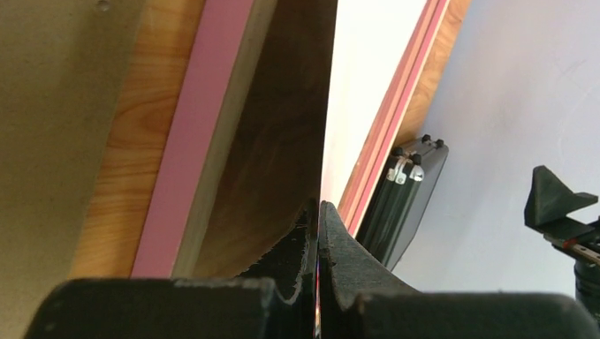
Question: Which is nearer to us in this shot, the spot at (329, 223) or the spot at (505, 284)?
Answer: That would be the spot at (329, 223).

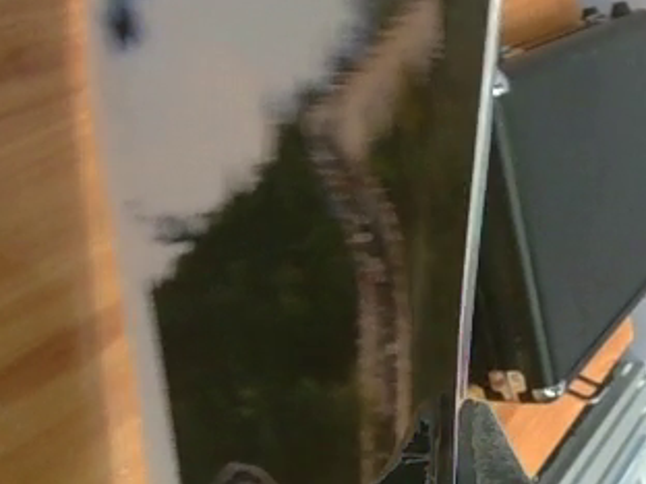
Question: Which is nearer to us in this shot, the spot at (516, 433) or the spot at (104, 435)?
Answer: That would be the spot at (104, 435).

